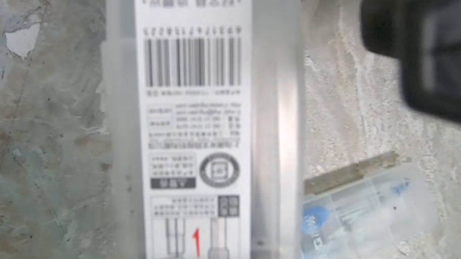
A ruler laid along the barcode label at pixel column 182, row 62 would read about 2.1 cm.
Seen from the camera, the barcode label at pixel column 182, row 62 lies at a depth of 7.4 cm.
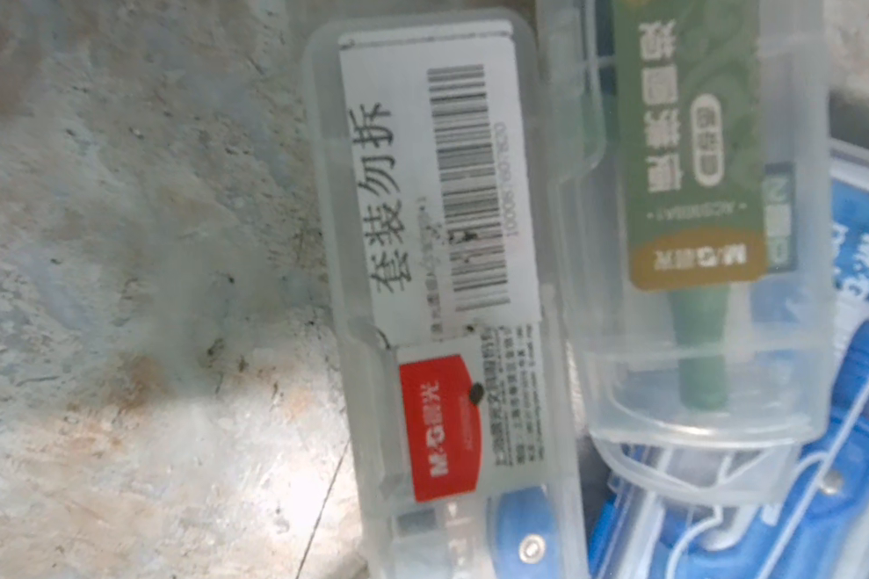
Seen from the camera, the barcode label at pixel column 430, row 83 lies at a depth of 10.1 cm.
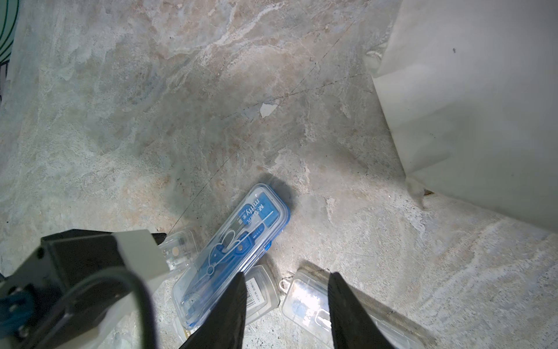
Seen from the camera, the barcode label lies at a depth of 21.3 cm.
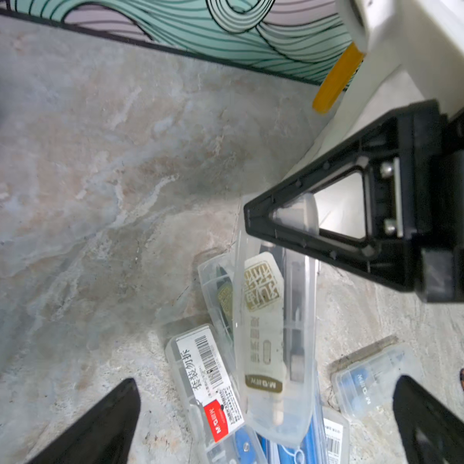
Seen from the camera, the barcode label at pixel column 200, row 358 lies at a depth of 21.6 cm.
